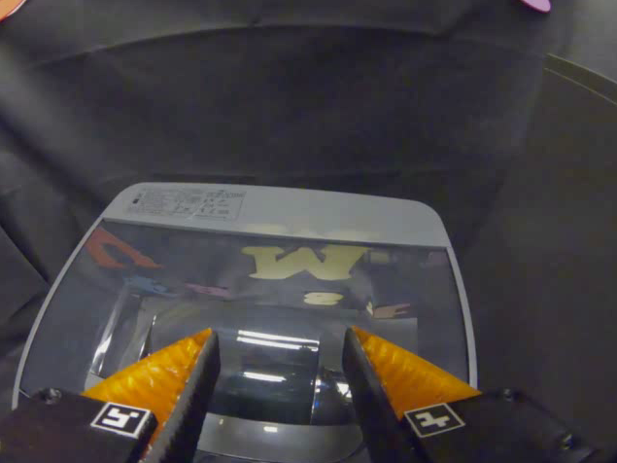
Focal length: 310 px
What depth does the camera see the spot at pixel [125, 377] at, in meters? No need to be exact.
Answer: 0.09 meters
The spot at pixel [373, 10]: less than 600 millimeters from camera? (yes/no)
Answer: yes
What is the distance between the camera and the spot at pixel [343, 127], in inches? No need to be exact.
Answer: 18 inches
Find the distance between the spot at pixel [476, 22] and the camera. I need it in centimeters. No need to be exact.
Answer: 31 centimeters
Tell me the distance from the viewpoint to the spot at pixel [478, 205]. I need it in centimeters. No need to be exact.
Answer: 59 centimeters
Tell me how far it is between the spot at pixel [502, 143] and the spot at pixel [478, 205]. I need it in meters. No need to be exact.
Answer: 0.17 meters
